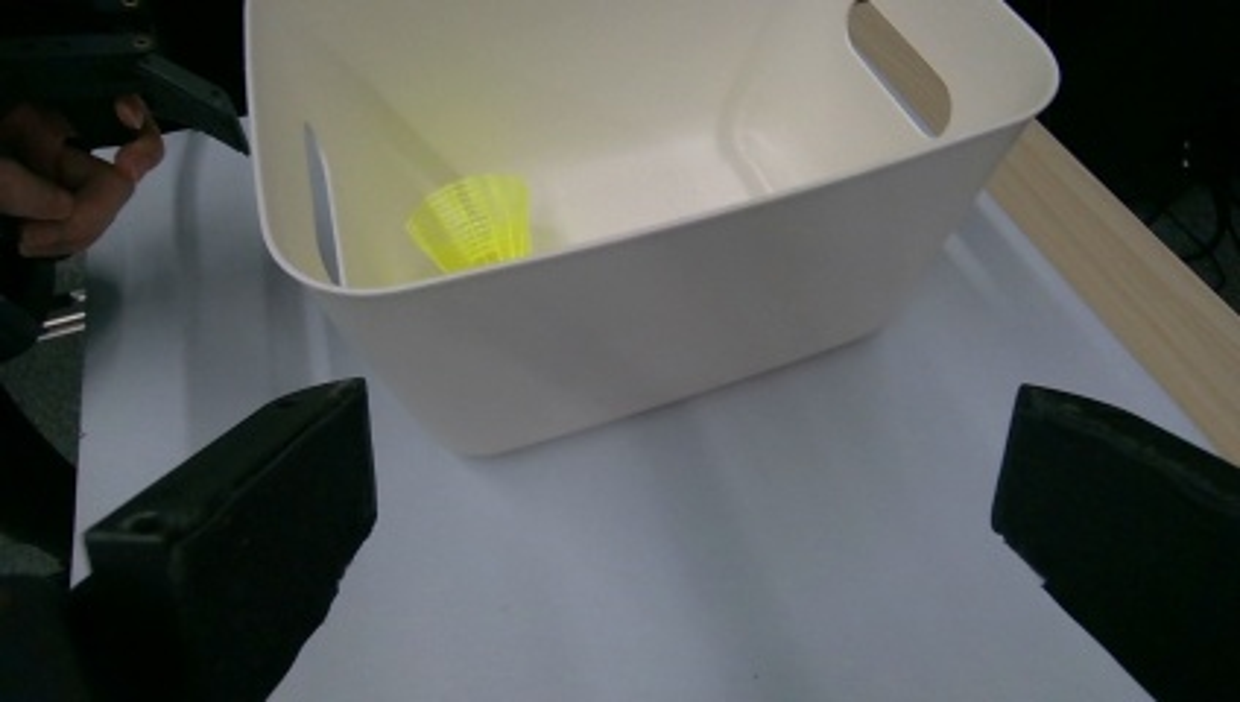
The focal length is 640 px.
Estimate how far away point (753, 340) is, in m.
0.267
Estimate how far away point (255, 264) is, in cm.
35.1
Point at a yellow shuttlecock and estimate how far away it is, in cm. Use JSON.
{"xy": [472, 217], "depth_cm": 33.0}
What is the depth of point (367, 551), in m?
0.275
